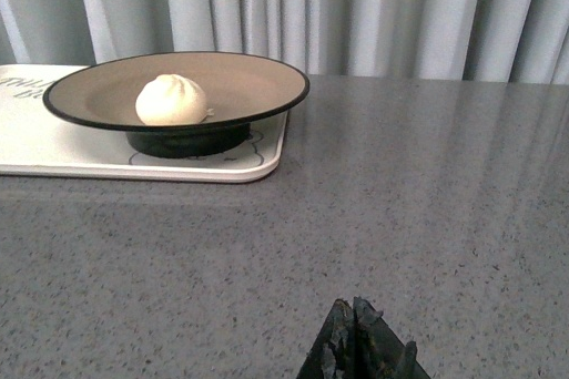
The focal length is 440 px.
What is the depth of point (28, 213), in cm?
31.2
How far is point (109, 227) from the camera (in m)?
0.298
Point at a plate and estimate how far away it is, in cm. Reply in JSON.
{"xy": [250, 89], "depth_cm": 45.2}
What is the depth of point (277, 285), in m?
0.252
